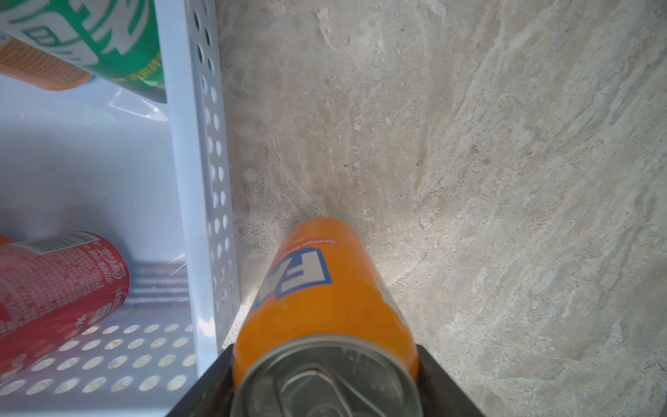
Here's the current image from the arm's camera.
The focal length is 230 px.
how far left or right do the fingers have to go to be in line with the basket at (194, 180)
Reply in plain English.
Approximately 2.1 inches to the left.
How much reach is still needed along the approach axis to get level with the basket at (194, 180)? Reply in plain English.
Roughly 1.2 inches.
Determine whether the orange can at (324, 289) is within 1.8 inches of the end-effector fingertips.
yes
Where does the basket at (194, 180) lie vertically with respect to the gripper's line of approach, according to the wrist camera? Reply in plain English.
A correction of 2.3 inches up.
